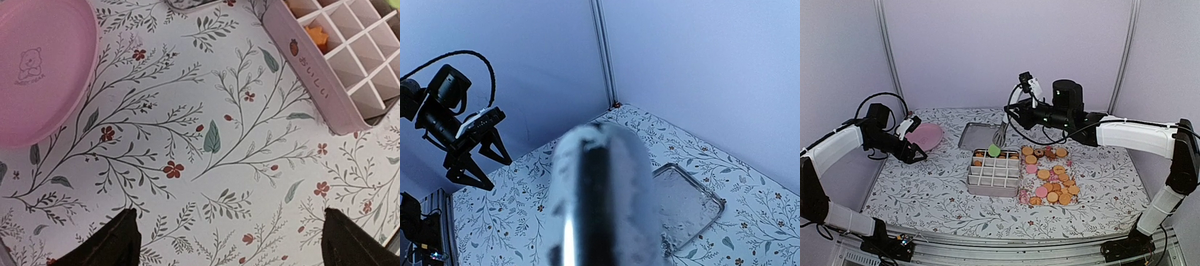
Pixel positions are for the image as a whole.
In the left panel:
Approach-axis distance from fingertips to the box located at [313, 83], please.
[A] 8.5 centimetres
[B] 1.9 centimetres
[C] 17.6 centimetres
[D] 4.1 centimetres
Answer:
C
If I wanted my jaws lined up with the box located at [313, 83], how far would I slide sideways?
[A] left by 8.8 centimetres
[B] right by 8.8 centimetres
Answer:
B
